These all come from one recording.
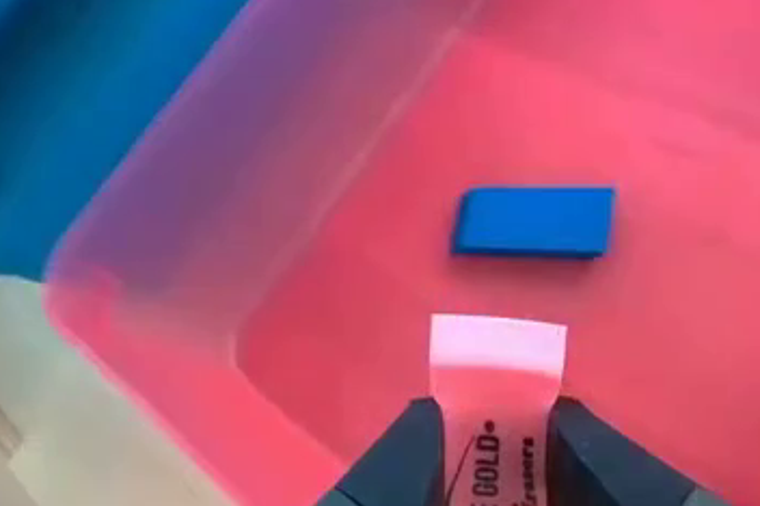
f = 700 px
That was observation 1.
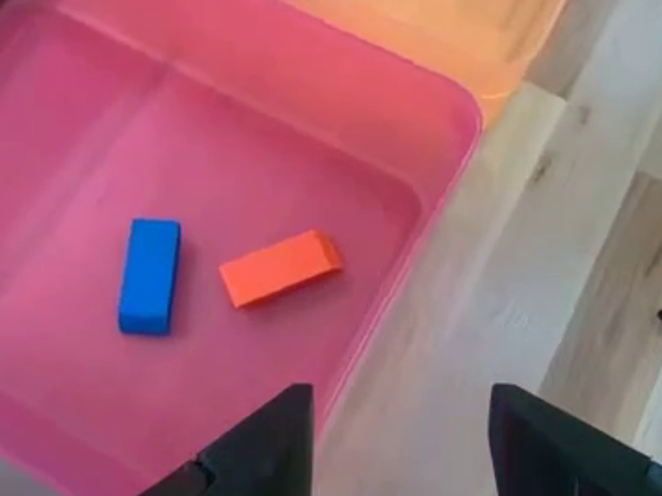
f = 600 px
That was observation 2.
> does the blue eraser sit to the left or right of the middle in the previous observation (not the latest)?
Right
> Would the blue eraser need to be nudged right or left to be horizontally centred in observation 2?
Right
